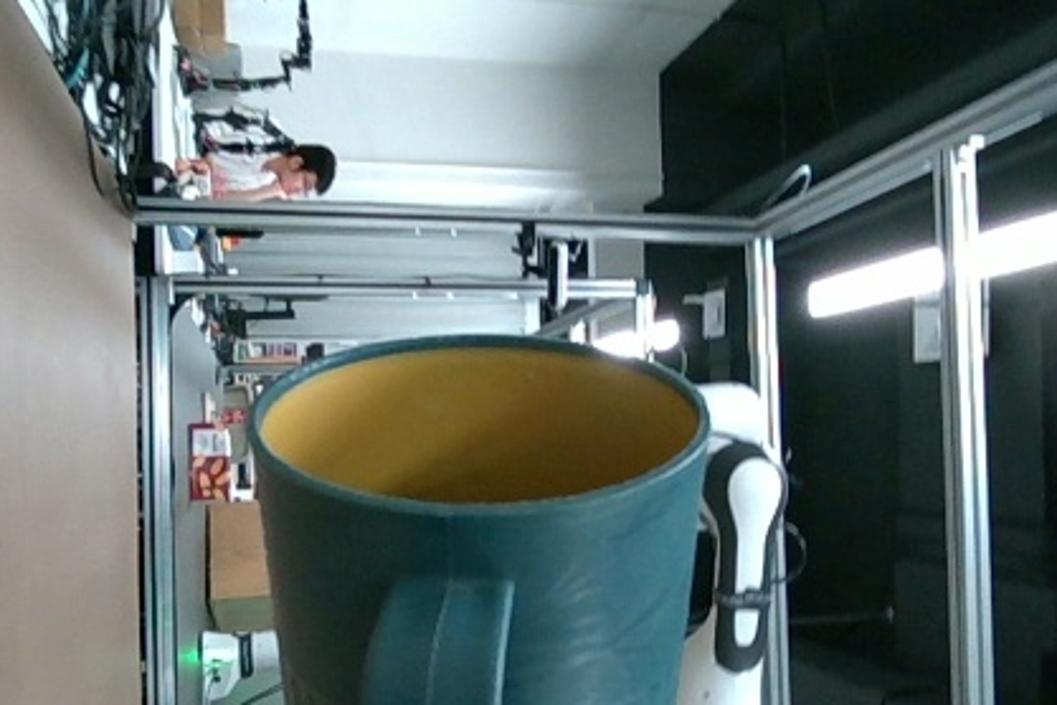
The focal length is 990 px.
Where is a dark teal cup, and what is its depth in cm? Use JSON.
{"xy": [485, 462], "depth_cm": 20.4}
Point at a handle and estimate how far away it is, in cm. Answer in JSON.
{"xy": [434, 665], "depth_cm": 12.3}
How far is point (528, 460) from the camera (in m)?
0.204
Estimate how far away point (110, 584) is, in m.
1.385
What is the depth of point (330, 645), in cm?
14.7
